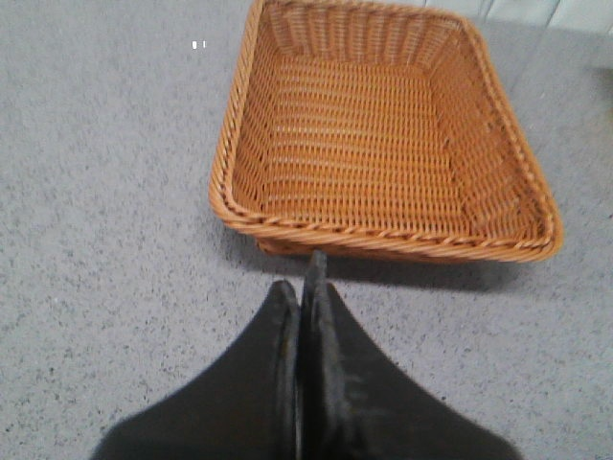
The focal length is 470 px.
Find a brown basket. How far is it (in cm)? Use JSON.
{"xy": [374, 143], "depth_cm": 44.4}
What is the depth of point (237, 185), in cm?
32.9
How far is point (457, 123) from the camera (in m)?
0.454
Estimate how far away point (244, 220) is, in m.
0.293
